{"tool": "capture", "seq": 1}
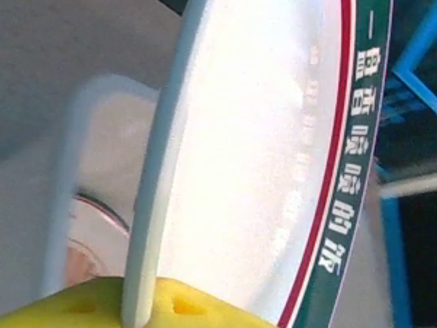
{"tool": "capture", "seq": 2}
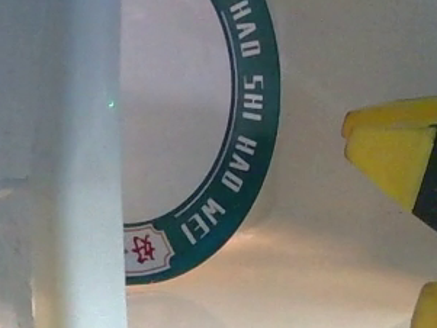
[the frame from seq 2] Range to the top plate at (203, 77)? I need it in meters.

Roughly 0.303 metres.

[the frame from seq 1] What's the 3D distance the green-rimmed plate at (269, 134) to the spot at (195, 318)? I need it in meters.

Roughly 0.103 metres.

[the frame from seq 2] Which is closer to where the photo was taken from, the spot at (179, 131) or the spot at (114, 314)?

The spot at (114, 314).

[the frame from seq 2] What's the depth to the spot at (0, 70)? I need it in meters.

Roughly 0.129 metres.

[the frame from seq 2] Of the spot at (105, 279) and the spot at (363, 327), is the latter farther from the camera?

Yes.

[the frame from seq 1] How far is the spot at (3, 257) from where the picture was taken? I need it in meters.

Roughly 0.308 metres.

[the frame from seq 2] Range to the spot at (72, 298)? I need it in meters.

Roughly 0.094 metres.

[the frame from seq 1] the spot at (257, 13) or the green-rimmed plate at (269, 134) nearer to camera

The spot at (257, 13).

